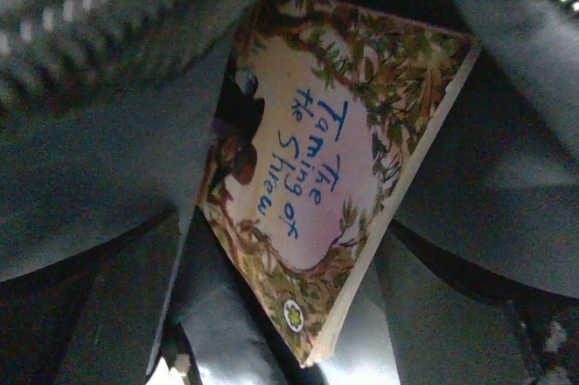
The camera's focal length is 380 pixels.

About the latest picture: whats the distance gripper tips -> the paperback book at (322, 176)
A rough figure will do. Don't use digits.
Three centimetres
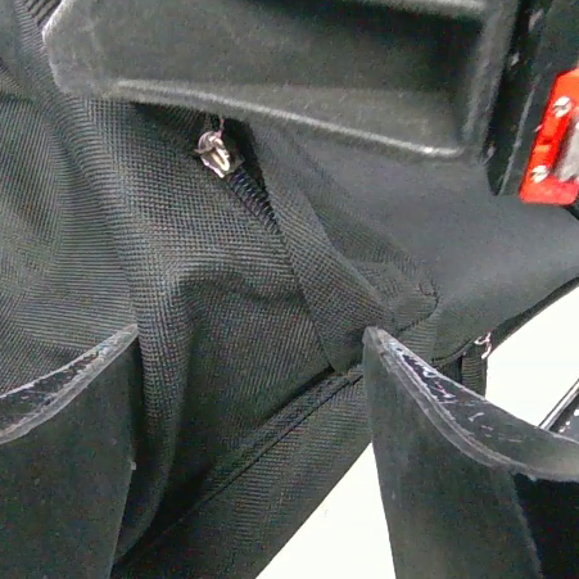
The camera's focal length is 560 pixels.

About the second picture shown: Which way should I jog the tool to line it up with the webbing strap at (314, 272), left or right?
Right
